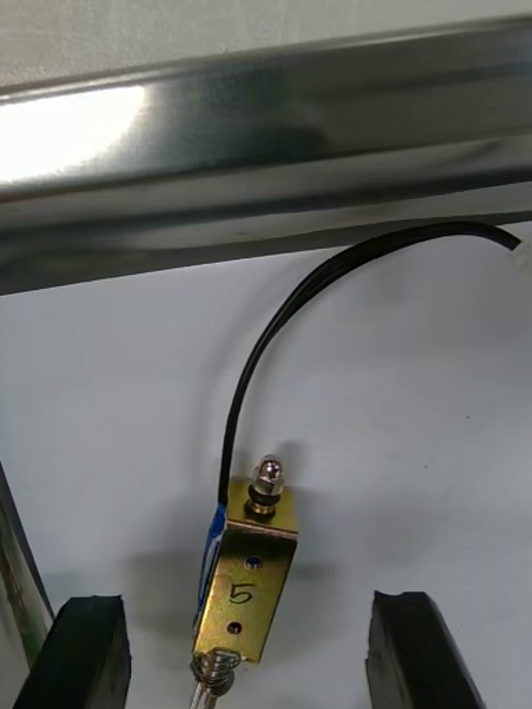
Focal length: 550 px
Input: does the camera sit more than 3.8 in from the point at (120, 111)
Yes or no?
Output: No
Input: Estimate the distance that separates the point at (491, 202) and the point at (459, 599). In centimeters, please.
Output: About 8.4 cm, straight-line.
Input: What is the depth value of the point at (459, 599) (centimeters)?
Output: Approximately 11.9 cm.
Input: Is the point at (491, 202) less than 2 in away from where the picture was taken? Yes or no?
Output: No
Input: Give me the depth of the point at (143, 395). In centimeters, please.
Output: Roughly 10.0 cm.
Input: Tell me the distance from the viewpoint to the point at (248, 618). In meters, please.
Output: I'd estimate 0.098 m.
